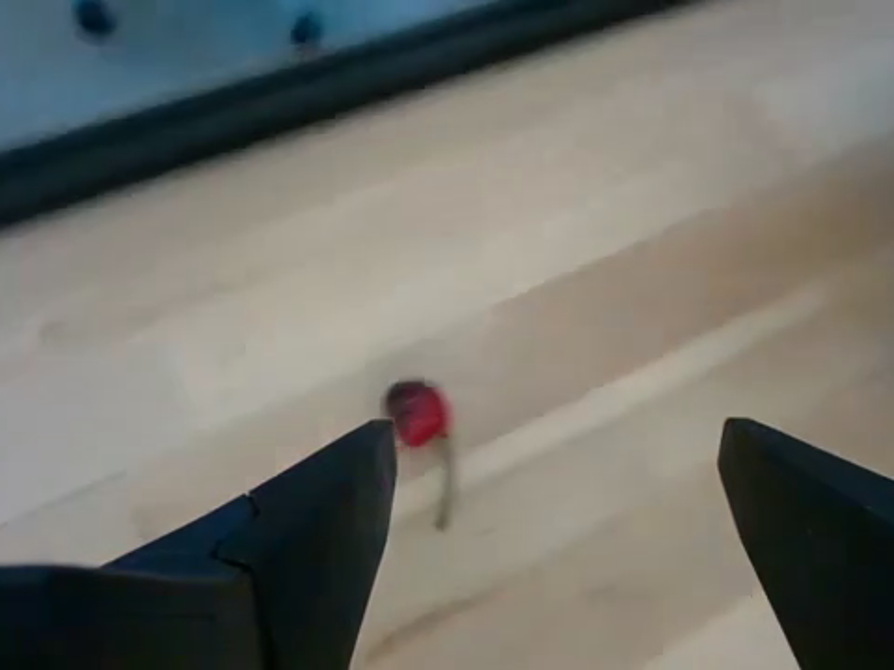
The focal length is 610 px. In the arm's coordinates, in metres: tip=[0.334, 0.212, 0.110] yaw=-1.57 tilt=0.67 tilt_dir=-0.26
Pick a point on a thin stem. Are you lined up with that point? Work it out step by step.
Thin stem: pixel (449, 488)
Going straight down, the gripper lands at: (454, 487)
Offset right in the picture: about -0.002 m
Offset up in the picture: about 0.000 m
Picture right, in the arm's axes = (cos(yaw), sin(yaw)) = (cos(-1.57), sin(-1.57)) = (0.001, -1.000)
Picture up, in the arm's axes = (-sin(yaw), cos(yaw)) = (1.000, 0.001)
Move = offset right * picture right + offset up * picture up = -0.002 * (0.001, -1.000) + 0.000 * (1.000, 0.001) = (0.000, 0.002) m
Goal = tip + move = (0.334, 0.212) + (0.000, 0.002) = (0.334, 0.214) m
Length of the move = sqrt(0.000^2 + 0.002^2) = 0.002 m
Lined up (within 0.02 m)? 0.002 < 0.02, so yes
